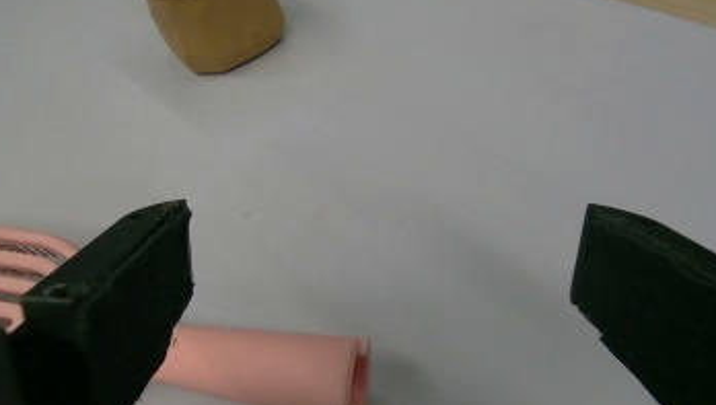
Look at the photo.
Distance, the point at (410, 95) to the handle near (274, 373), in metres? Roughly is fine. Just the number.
0.18

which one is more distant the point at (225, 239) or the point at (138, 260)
point at (225, 239)

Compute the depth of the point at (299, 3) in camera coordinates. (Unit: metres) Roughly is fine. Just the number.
0.34

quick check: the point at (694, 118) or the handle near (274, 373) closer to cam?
handle near (274, 373)

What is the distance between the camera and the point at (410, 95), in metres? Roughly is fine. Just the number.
0.27

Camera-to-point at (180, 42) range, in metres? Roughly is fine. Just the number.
0.27

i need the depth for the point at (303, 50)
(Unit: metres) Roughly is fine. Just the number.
0.30

